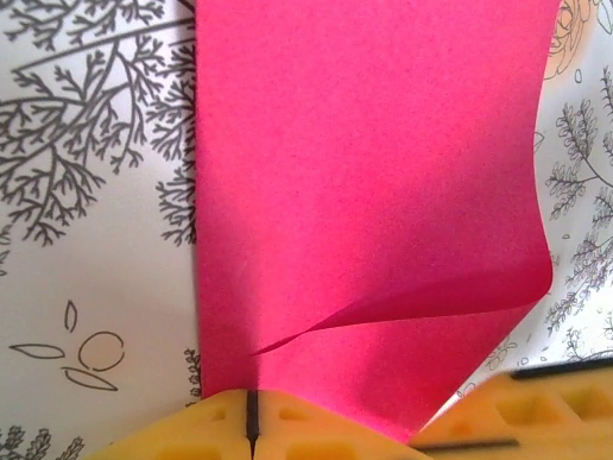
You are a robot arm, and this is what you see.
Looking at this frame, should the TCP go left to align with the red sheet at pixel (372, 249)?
No

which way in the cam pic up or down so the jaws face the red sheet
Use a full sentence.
Per the wrist feed, pointing the jaws at the red sheet needs a move up.

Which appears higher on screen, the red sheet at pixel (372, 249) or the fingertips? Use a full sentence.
In the 2D image, the red sheet at pixel (372, 249) appears higher than the fingertips.

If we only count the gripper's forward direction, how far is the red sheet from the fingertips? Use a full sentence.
The red sheet lies ahead of the gripper tips, along the gripper axis, by 1.9 centimeters.

